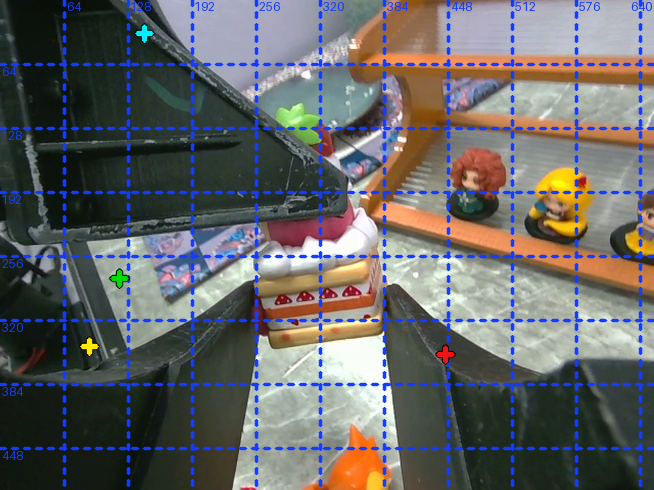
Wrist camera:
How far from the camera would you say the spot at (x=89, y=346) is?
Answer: About 41.6 cm
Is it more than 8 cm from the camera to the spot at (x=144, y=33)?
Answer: Yep
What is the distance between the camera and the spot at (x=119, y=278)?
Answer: About 48.1 cm
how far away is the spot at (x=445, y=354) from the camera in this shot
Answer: About 8.1 cm
